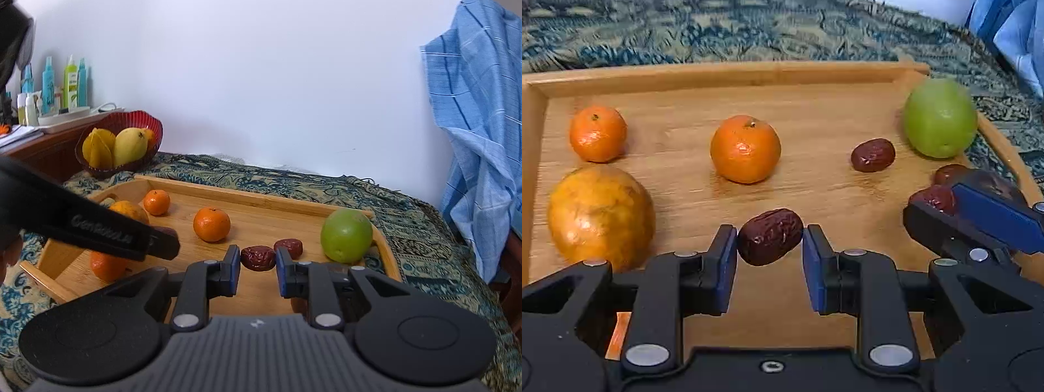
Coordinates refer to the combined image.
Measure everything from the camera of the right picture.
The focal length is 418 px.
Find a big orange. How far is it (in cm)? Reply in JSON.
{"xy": [600, 215], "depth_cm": 16.9}
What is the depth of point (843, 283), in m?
0.101
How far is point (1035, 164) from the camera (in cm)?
34.2
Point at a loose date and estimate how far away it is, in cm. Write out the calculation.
Pixel: (872, 154)
Opposite edges: (851, 163), (895, 148)
Span in pixels = sqrt((895 - 851)^2 + (163 - 148)^2) = 46 px
True span: about 3.2 cm
Depth = focal length * true span / span in pixels = 418 * 3.2 / 46 = 29.1 cm
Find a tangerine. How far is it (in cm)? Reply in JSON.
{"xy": [744, 148], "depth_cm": 23.6}
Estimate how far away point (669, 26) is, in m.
0.408
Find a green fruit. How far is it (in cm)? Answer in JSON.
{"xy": [939, 117], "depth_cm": 27.5}
